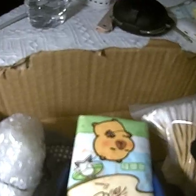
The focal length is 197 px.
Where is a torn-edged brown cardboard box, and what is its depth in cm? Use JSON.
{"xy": [95, 79], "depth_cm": 14.8}
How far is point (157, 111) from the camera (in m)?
0.138
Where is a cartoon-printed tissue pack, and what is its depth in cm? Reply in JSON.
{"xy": [113, 165], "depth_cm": 10.3}
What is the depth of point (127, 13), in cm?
24.3
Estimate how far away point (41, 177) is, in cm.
10.4
